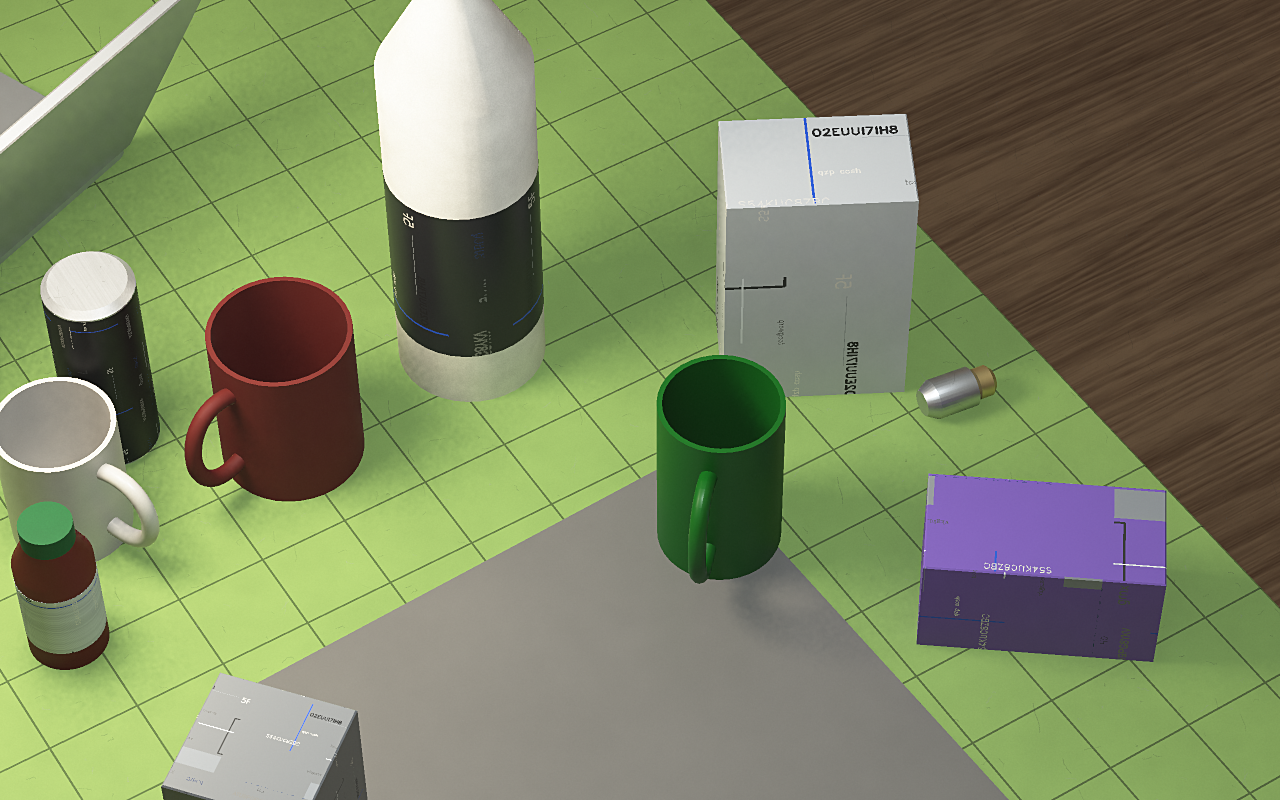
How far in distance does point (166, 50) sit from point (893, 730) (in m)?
0.592

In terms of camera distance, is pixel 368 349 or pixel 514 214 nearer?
pixel 514 214

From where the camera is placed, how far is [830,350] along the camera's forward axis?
6.733 ft

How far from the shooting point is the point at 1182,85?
3.404 metres

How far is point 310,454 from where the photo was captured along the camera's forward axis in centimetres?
200.6

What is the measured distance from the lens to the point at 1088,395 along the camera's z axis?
3.147 metres

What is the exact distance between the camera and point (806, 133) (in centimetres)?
199.5

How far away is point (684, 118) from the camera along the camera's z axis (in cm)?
223.6

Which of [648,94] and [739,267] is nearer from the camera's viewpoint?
[739,267]

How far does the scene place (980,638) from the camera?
1.952 m

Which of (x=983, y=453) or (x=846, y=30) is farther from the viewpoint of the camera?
(x=846, y=30)

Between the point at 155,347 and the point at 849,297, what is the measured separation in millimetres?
421

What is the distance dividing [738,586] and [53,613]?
0.381m

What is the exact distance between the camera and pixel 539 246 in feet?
6.665

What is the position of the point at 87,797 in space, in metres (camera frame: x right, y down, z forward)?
(-0.297, 0.214, 1.899)

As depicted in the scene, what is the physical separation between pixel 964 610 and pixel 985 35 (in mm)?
1597

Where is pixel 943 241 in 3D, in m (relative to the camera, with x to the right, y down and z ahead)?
(0.281, -0.147, 3.271)

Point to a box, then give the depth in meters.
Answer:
(1042, 567), 1.909 meters
